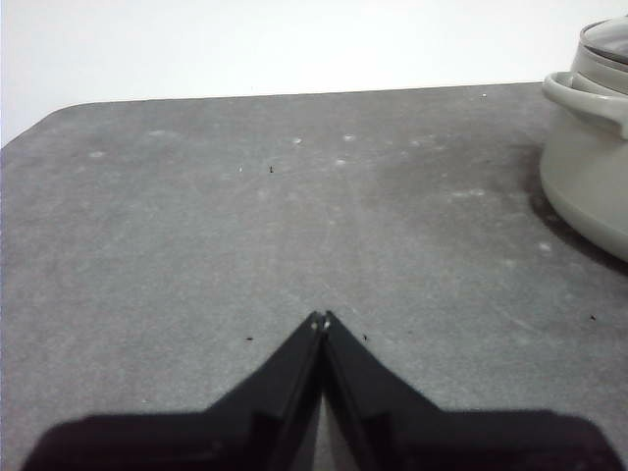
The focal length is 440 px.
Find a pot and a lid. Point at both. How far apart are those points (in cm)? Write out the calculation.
Pot: at (585, 152), depth: about 31.6 cm
Lid: at (604, 38), depth: about 32.7 cm
Gap in the image plane: about 8.9 cm
Depth gap = 32.7 - 31.6 = 1.1 cm
Straight-line distance = sqrt(gap in the image plane^2 + depth gap^2) = sqrt(8.9^2 + 1.1^2) = 9.0 cm
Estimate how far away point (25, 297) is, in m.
0.322
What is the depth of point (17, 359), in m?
0.273
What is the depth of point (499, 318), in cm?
28.9
